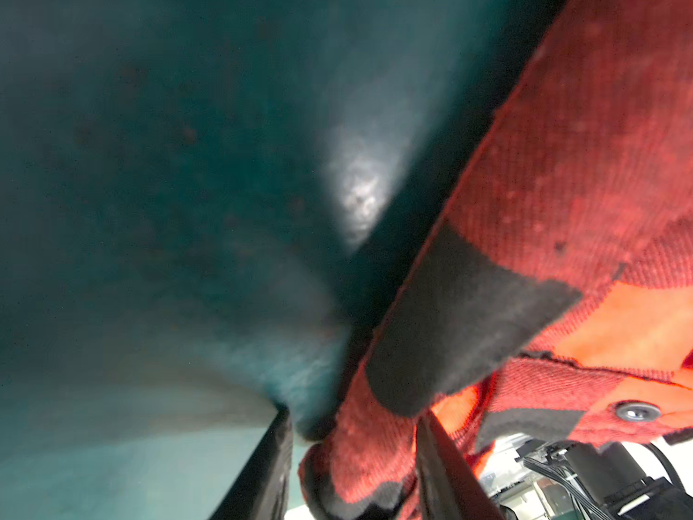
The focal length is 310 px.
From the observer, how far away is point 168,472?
0.329 feet

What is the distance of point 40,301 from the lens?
4.6 centimetres

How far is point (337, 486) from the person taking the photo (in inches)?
4.21

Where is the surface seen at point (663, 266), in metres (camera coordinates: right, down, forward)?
(0.075, 0.001, 0.073)

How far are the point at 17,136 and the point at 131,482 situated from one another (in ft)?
0.330

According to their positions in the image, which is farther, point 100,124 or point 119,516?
point 119,516

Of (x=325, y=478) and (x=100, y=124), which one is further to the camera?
(x=325, y=478)

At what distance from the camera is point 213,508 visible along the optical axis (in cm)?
13.6

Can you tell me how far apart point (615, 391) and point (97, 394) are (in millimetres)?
149

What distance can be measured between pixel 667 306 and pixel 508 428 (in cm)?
6.4

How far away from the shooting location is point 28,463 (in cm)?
7.2

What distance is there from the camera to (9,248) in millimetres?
40

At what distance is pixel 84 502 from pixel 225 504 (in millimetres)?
62

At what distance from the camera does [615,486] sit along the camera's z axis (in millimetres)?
361

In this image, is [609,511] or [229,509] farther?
[609,511]

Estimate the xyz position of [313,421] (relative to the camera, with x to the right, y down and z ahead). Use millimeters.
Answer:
(-11, 52, 110)

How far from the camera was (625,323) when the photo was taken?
8.5cm
